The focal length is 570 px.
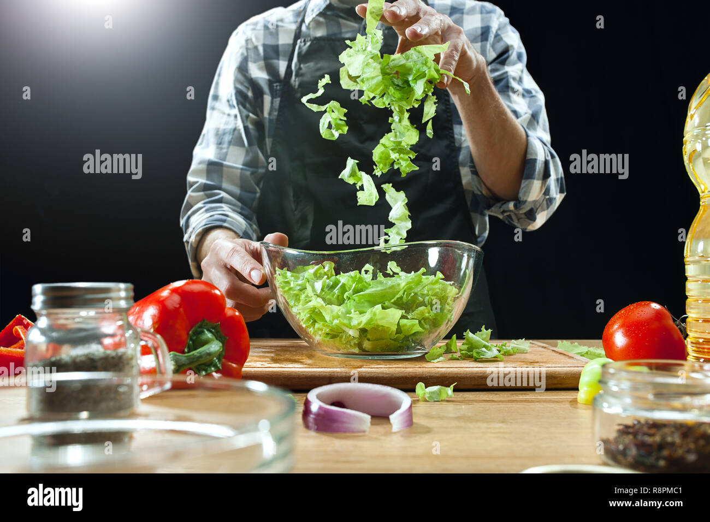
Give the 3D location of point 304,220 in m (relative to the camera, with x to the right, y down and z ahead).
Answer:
(-0.19, -0.15, 2.16)

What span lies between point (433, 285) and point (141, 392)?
693 mm

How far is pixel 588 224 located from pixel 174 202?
79.1 inches

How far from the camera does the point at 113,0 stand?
293cm

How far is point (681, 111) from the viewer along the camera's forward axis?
2.77 metres

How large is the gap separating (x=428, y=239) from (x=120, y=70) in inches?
73.0

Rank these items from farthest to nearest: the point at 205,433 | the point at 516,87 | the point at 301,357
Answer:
the point at 516,87 → the point at 301,357 → the point at 205,433

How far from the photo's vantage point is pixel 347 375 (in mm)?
1013

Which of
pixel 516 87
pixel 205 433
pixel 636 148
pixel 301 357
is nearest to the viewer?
pixel 205 433

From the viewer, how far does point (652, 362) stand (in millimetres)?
641

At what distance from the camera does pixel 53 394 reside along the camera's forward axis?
1.88ft

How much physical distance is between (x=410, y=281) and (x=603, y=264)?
6.34ft

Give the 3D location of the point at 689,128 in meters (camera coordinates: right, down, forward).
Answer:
(0.63, -0.25, 1.09)

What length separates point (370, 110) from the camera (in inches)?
82.4

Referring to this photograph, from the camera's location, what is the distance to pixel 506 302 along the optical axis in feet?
8.86

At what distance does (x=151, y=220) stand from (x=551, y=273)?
1.96 meters

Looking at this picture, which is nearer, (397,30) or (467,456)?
(467,456)

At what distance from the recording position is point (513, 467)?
566 millimetres

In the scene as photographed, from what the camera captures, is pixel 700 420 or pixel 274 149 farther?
pixel 274 149

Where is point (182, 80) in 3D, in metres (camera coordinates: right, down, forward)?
(-0.86, -0.89, 2.85)

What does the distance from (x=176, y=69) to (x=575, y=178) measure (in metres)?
2.02

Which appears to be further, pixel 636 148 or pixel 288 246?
pixel 636 148

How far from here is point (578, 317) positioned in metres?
2.75
